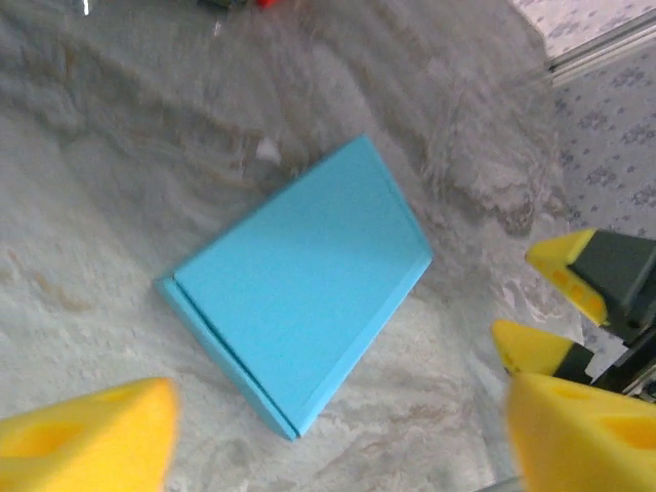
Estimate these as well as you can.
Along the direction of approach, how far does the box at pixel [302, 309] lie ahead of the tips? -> 15.8 cm
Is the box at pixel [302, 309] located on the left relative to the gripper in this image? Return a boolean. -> true
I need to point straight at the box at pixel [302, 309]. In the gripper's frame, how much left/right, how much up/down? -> 2.3 cm left; 8.3 cm down
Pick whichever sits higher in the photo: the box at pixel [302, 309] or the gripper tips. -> the box at pixel [302, 309]
